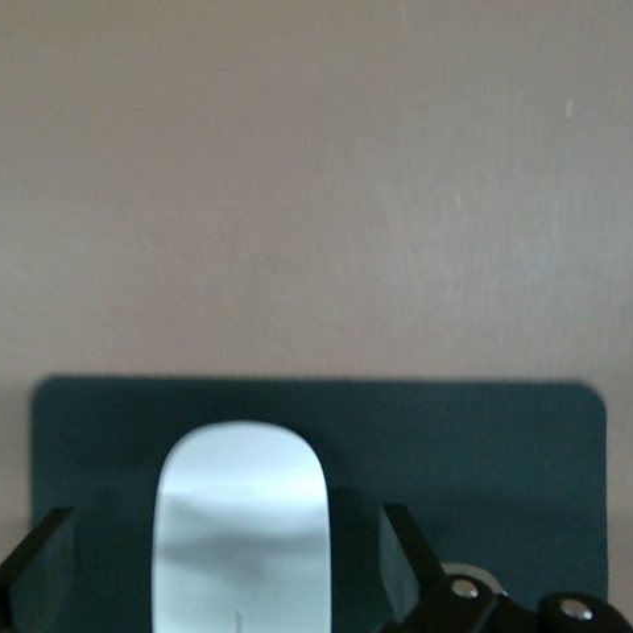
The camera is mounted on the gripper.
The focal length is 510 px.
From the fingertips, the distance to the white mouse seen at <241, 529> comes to 0.2 in.
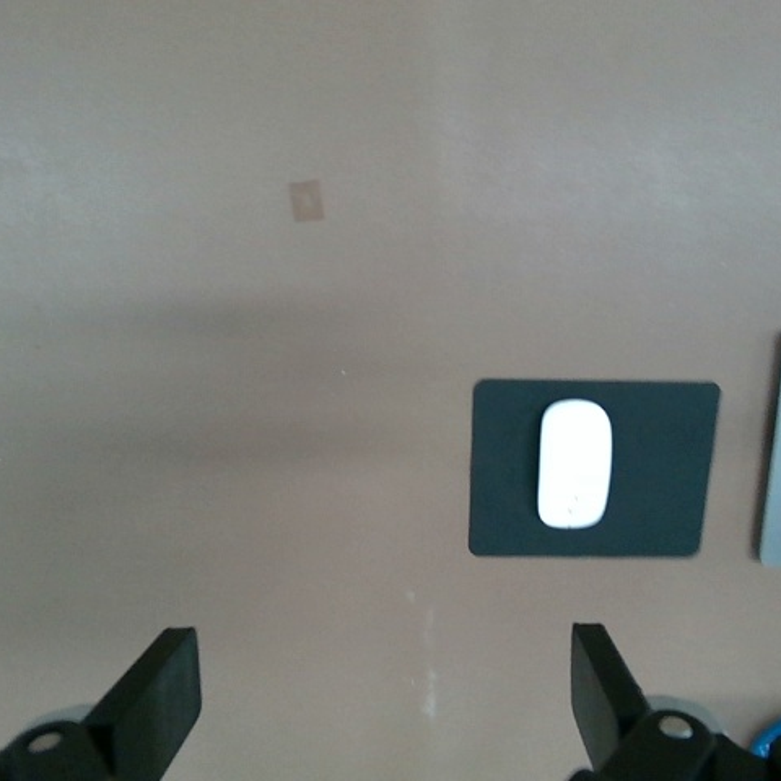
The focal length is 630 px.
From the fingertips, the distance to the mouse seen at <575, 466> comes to 15.5 in.
